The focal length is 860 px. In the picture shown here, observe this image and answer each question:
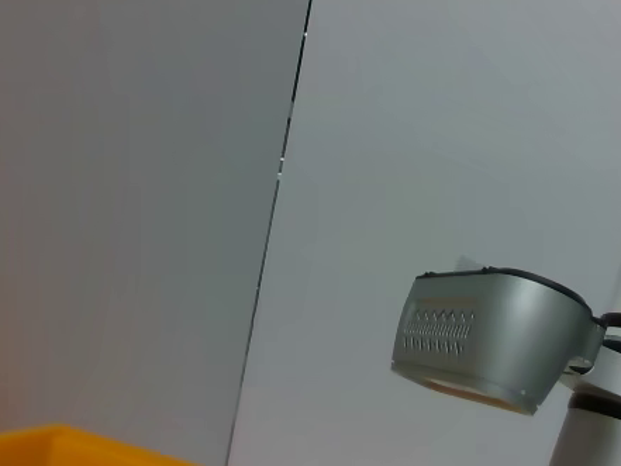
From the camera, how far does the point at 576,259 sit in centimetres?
72.8

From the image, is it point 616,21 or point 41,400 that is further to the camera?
point 616,21

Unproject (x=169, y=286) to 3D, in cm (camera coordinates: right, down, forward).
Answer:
(-10.9, 4.2, 66.6)

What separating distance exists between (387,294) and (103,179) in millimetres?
305

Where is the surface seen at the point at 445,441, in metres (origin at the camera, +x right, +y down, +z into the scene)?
(0.119, 0.184, 0.749)

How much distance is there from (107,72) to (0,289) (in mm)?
155

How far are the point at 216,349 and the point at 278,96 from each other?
9.32 inches

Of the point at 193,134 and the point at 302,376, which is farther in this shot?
the point at 302,376

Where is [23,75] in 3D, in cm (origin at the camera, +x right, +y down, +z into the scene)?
(-16.0, -8.8, 48.8)

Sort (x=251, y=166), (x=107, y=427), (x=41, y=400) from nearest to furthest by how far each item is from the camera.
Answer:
(x=41, y=400) → (x=107, y=427) → (x=251, y=166)

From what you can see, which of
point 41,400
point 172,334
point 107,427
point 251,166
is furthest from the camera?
point 251,166

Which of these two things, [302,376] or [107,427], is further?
[302,376]

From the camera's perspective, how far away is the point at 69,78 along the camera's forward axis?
52.3 centimetres

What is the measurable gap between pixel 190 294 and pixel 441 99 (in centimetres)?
28.6

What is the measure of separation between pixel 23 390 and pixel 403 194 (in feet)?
1.257

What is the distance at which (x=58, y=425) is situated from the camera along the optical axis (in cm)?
52.4

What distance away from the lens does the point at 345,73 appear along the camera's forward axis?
2.641ft

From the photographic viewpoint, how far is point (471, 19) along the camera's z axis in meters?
0.773

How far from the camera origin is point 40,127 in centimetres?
50.7

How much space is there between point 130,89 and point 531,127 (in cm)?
35.5

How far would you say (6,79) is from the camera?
478 mm

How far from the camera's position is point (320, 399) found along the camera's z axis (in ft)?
2.584

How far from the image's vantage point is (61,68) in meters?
0.516
